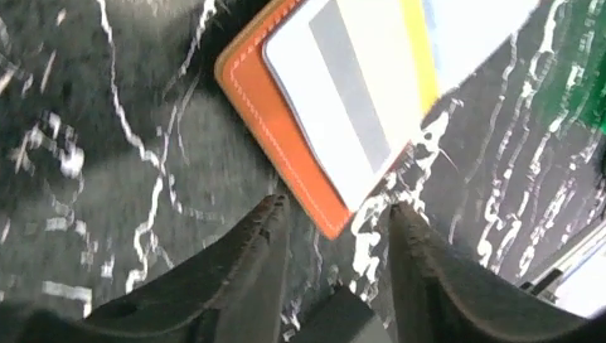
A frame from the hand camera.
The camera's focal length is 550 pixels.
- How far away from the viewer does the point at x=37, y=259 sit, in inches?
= 6.1
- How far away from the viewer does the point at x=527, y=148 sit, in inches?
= 14.3
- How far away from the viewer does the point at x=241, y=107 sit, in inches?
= 6.1
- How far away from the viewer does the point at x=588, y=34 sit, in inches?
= 13.3
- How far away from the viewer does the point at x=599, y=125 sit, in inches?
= 17.8
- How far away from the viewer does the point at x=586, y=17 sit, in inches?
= 12.6
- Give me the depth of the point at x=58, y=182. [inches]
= 5.8
